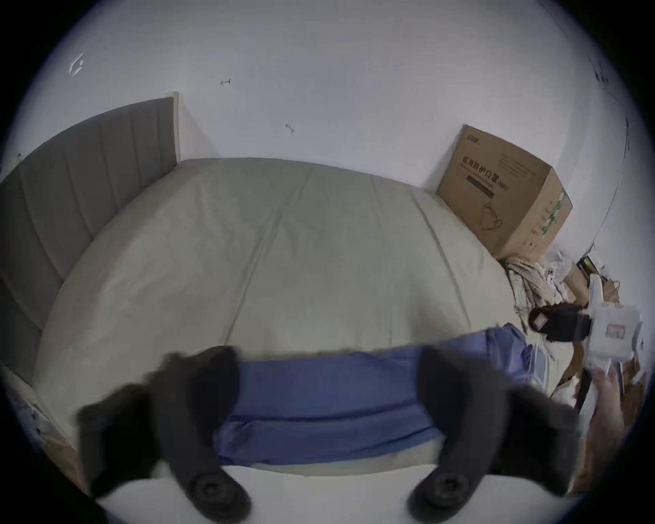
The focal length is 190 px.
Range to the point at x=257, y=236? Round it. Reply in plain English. From the viewpoint of this photo, the point at x=257, y=236 is 41 cm away.
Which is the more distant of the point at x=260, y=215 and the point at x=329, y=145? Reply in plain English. Depth comparison of the point at x=260, y=215 and the point at x=329, y=145: the farther is the point at x=329, y=145.
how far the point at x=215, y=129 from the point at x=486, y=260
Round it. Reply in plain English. Measured in 3D, the distance from the point at x=215, y=129 to the point at x=486, y=260 is 134 cm.
